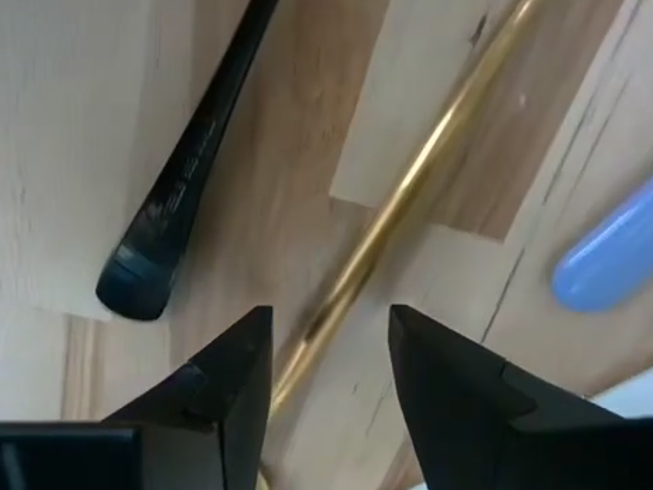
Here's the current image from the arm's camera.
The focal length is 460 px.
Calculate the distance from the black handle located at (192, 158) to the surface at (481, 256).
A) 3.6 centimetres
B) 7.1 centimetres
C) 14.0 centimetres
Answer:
B
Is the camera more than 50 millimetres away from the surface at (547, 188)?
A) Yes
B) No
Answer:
A
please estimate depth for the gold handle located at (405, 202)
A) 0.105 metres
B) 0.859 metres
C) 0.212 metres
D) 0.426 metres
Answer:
A
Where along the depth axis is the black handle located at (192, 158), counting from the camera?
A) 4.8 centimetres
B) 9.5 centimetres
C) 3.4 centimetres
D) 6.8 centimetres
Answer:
B
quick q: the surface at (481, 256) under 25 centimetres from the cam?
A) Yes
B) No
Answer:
A
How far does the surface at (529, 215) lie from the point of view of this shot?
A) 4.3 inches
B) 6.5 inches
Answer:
A
